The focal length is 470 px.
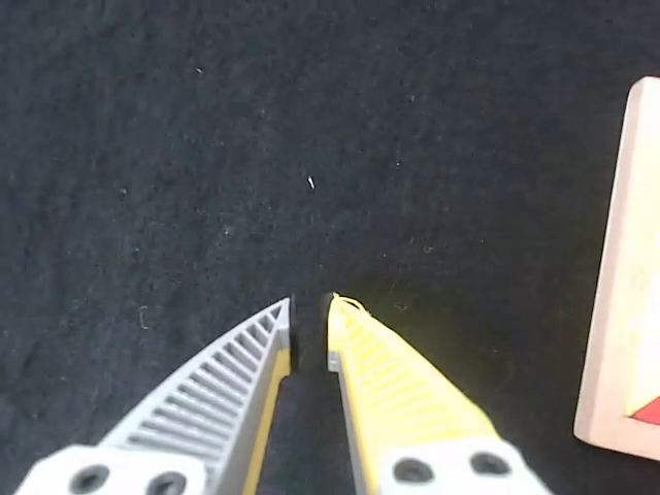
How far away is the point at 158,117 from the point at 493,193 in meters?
0.119

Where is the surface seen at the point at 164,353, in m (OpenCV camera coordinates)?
(-0.051, 0.037, 0.155)

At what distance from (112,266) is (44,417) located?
53 millimetres

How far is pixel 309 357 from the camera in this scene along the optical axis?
0.155m

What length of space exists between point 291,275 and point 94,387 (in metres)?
0.074

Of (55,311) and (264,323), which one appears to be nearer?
(264,323)

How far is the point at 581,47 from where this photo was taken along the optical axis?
165mm

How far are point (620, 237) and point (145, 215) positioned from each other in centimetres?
15.8

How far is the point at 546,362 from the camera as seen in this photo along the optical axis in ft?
0.508

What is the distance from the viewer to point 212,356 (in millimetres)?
103

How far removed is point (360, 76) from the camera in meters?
0.165

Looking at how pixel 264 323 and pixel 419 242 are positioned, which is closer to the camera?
pixel 264 323

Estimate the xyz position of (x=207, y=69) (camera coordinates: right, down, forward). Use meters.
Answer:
(-0.039, -0.060, 0.165)

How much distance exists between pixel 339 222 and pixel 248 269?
35 millimetres

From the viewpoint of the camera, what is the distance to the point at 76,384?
154 millimetres

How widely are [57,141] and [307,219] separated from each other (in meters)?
0.091

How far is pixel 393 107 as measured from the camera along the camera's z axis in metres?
0.164

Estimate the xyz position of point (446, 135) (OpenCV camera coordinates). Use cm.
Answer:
(4.4, -3.7, 16.2)

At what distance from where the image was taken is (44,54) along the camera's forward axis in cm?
16.6

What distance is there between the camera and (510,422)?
15.3cm
